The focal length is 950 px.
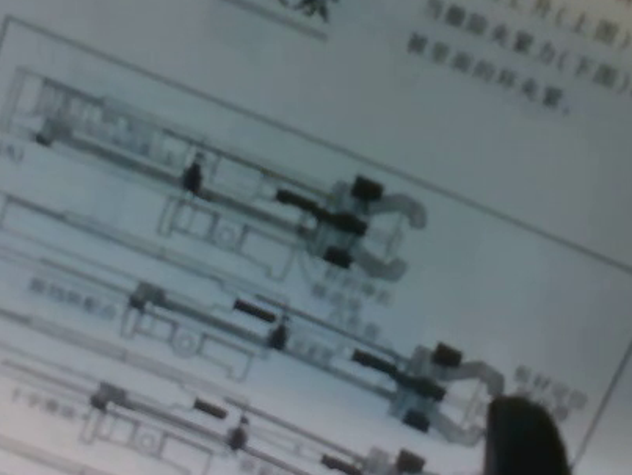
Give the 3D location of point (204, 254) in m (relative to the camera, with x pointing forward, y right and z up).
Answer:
(0.117, -0.014, -0.002)

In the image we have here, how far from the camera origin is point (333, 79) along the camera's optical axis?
109 mm

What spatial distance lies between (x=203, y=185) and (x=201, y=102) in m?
0.010

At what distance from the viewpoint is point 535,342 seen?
115 millimetres

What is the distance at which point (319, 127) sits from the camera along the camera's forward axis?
4.36 inches

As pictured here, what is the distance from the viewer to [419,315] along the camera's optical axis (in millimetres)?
115

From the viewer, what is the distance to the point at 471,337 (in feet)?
0.378

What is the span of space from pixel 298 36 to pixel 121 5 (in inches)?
0.83

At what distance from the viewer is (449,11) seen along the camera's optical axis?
106 millimetres

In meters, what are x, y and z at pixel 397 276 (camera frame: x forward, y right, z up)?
(0.114, 0.010, -0.005)

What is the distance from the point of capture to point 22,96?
11.5 centimetres

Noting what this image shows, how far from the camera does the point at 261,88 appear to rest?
0.111 metres

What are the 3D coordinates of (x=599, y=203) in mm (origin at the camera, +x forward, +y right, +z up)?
(110, 33, 4)

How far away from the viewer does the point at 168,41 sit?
4.36 inches
